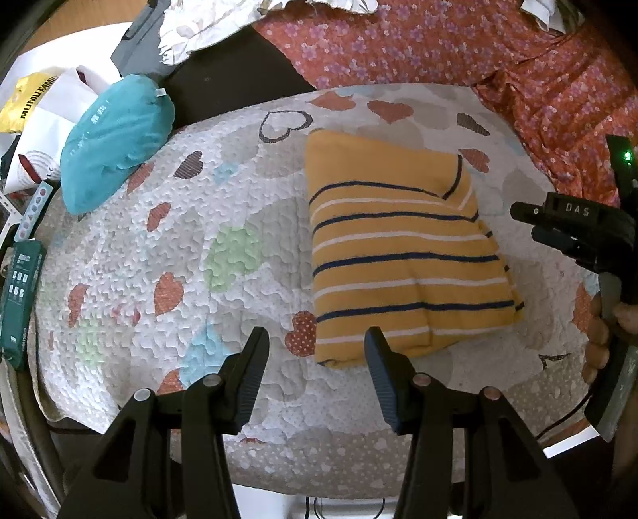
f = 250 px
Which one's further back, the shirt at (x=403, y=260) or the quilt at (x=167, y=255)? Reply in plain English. For the shirt at (x=403, y=260) versus the quilt at (x=167, y=255), the deeper object is the quilt.
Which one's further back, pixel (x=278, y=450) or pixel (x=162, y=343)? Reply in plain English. For pixel (x=278, y=450) versus pixel (x=162, y=343), the deeper object is pixel (x=162, y=343).
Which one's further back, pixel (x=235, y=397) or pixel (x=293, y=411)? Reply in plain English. For pixel (x=235, y=397) versus pixel (x=293, y=411), the deeper object is pixel (x=293, y=411).
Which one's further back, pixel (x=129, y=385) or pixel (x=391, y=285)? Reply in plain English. For pixel (x=129, y=385) versus pixel (x=391, y=285), the deeper object is pixel (x=129, y=385).
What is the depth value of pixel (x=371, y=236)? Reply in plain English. The camera depth at pixel (x=371, y=236) is 8.1 inches.
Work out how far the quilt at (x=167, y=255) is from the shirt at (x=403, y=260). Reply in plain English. From the quilt at (x=167, y=255) to the shirt at (x=403, y=260) it is 12.2 inches.
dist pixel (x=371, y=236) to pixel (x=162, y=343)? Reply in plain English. In the real scene, pixel (x=371, y=236) and pixel (x=162, y=343) are separated by 10.5 inches, point to point.
